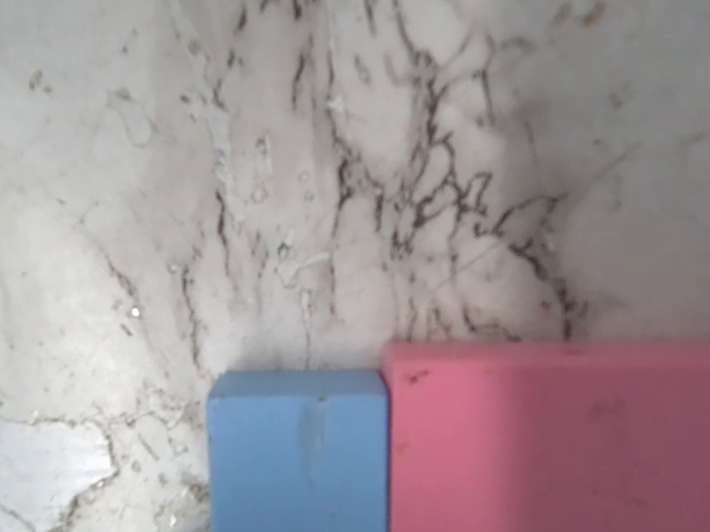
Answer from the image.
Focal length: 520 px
Measured from the camera, point <255, 61> is 3.6 in away.
The image puts point <645, 210> at a depth of 3.8 in.
Seen from the camera, point <282, 217> lies at a depth of 3.6 in.
From point <255, 61> to point <77, 237> it is 1.7 in.
The range from the camera to point <359, 213> is 3.7 in.
The camera sees point <620, 131> at a depth of 3.8 in.
The estimated distance from point <359, 213> to point <645, 210> is 1.9 in.
